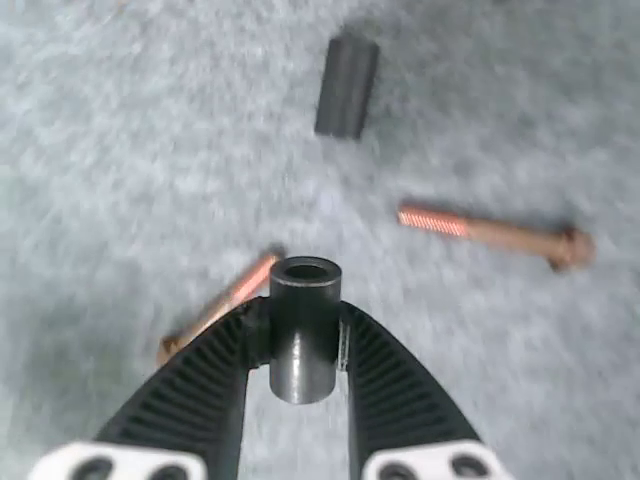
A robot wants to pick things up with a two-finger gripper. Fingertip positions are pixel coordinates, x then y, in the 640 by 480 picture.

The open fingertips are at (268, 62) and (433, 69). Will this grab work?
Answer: Yes

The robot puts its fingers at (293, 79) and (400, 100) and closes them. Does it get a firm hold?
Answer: Yes

